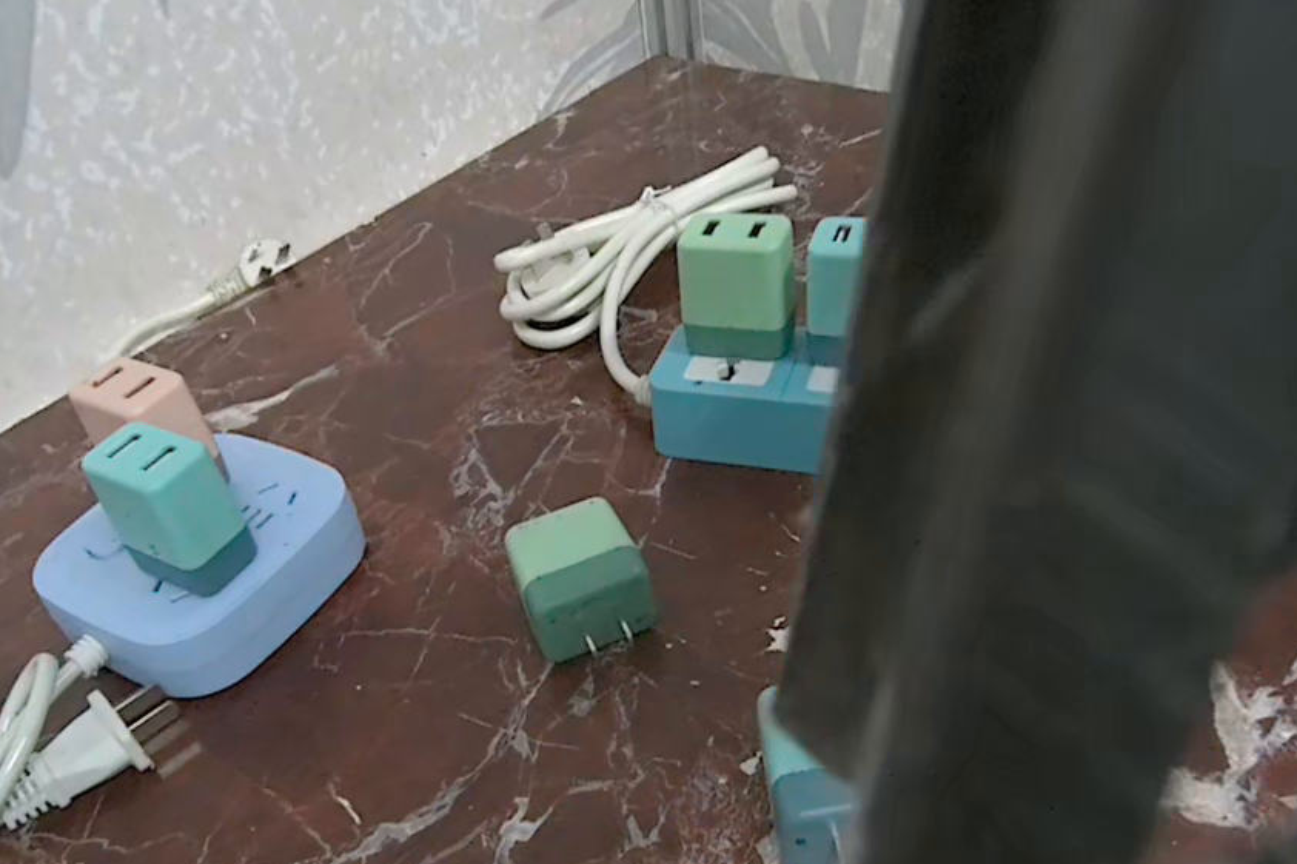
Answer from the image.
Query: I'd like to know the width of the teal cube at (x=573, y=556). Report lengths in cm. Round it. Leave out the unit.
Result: 4
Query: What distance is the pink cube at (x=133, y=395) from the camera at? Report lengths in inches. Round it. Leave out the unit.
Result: 14
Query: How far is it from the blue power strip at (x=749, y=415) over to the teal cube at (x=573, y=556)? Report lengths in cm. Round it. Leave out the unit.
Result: 10
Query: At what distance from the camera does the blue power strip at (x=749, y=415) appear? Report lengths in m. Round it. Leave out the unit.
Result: 0.40
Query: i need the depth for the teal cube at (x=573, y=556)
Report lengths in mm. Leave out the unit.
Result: 351
